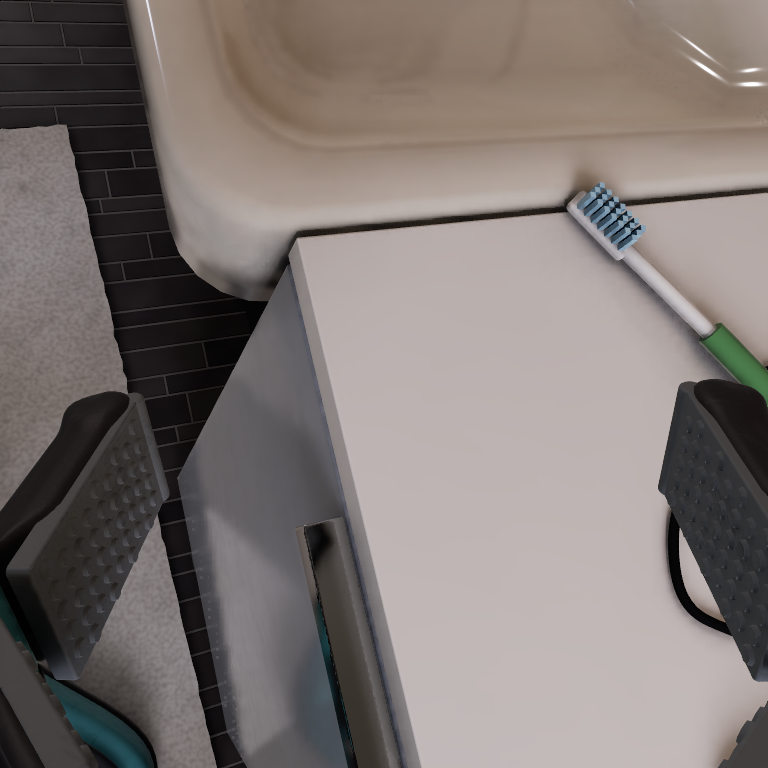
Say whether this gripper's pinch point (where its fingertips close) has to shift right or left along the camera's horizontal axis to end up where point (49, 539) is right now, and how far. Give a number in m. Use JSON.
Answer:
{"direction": "left", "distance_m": 0.051}

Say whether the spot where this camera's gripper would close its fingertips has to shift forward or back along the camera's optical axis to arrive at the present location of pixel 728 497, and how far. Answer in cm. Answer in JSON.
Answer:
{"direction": "back", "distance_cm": 2.8}

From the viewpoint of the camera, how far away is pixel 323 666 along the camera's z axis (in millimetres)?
333

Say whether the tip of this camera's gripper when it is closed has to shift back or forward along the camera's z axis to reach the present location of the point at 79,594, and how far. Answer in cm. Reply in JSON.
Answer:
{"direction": "back", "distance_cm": 2.9}

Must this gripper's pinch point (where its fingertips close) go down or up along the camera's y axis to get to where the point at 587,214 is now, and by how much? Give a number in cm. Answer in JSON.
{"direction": "up", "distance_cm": 8.0}

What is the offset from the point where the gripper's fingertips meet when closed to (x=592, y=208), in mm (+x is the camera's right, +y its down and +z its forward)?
(80, -81, 153)

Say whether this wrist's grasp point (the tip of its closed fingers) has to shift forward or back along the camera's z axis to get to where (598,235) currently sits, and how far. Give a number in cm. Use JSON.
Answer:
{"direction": "forward", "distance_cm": 15.9}

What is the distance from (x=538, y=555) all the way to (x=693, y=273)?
148 millimetres

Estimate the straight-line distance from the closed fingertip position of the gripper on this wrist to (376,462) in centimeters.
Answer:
11.2

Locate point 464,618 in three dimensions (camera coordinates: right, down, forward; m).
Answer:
(0.028, 0.080, 0.244)

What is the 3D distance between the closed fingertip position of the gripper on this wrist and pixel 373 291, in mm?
133

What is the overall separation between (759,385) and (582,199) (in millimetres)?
106

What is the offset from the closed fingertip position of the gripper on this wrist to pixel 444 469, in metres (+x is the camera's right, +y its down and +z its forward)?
(0.017, 0.020, 0.118)

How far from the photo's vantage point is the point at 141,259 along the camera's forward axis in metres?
1.054

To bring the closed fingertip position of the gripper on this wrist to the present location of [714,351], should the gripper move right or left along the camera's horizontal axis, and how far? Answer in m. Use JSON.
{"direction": "right", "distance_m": 0.133}

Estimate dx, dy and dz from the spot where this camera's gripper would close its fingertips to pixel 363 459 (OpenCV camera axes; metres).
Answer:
(-0.012, 0.016, 0.109)

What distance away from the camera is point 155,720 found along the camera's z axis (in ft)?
2.985

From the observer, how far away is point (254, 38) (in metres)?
0.343

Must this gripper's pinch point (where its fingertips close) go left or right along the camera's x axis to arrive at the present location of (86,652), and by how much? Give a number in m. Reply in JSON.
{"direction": "left", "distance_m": 0.050}
